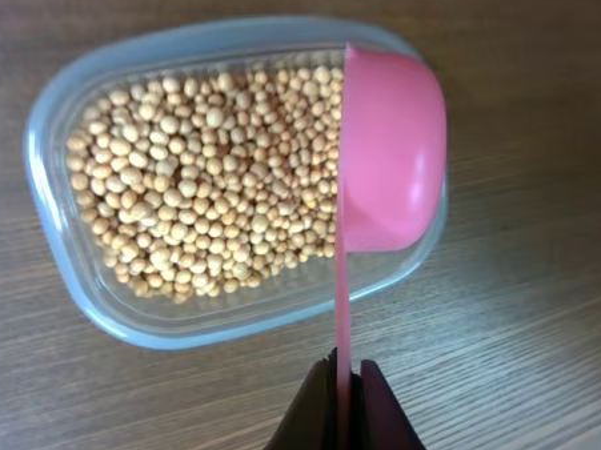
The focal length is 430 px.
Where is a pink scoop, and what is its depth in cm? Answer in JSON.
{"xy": [393, 104], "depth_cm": 13.4}
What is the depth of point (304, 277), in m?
0.204
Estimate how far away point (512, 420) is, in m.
0.358
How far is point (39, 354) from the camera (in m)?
0.220
